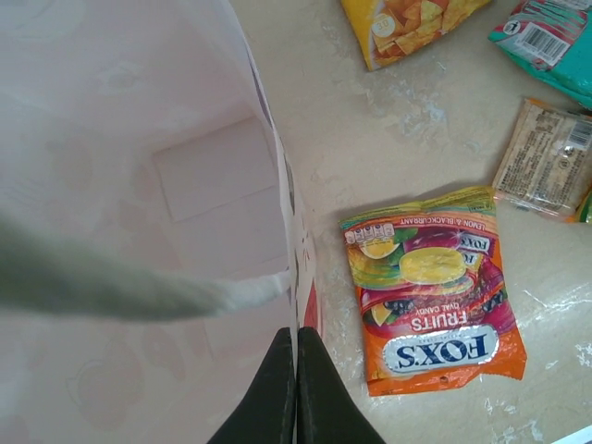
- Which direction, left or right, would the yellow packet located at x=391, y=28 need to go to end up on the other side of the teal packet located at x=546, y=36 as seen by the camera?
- right
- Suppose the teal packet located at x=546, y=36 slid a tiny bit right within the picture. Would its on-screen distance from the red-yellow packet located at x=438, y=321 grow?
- yes
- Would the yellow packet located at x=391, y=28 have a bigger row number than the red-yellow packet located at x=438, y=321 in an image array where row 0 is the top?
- no
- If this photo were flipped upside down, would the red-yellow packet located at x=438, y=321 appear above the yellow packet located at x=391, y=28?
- yes
